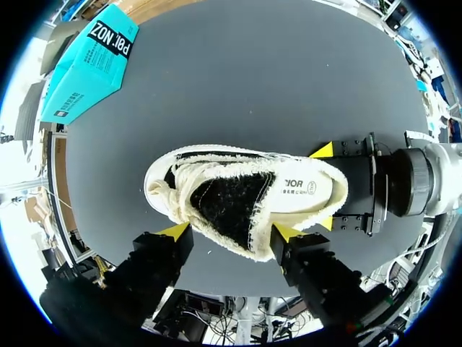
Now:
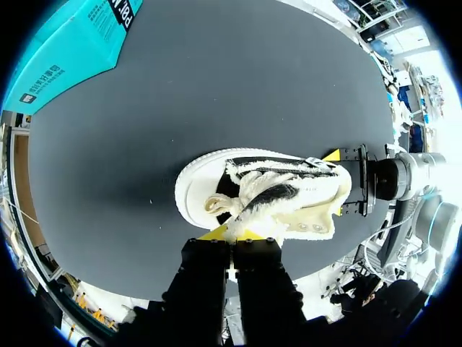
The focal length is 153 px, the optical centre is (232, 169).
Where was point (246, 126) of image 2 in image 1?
[209, 125]
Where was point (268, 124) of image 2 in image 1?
[232, 120]
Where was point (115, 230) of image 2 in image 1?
[118, 211]
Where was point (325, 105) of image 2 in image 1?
[314, 90]
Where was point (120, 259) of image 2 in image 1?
[121, 236]
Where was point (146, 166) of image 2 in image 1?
[137, 163]
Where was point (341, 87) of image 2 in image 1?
[341, 66]
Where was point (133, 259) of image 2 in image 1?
[129, 236]
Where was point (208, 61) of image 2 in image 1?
[181, 71]
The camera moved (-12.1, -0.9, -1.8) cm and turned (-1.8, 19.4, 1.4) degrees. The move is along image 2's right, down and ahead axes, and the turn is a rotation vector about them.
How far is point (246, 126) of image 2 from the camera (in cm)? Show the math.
Same point in image 1: (209, 125)
Lens distortion: small
Corrected for the turn = (209, 125) rotated by (1.8, -19.4, -1.4) degrees = (149, 115)
Shift in x = 149 - 246 = -97 px
Pixels from centre = 149 - 232 = -83 px
Depth = (focal length * move right - pixels from centre * move ahead) / shift = (153 * (-12.1) - (-83) * (-1.8)) / (-97) = (-1851.3 - 149.4) / (-97) = -2000.7 / (-97) = 20.6 cm
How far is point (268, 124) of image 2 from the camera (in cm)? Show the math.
Same point in image 1: (232, 120)
Lens distortion: small
Corrected for the turn = (232, 120) rotated by (1.8, -19.4, -1.4) degrees = (176, 112)
Shift in x = 176 - 268 = -92 px
Pixels from centre = 176 - 232 = -56 px
Depth = (focal length * move right - pixels from centre * move ahead) / shift = (153 * (-12.1) - (-56) * (-1.8)) / (-92) = (-1851.3 - 100.8) / (-92) = -1952.1 / (-92) = 21.2 cm
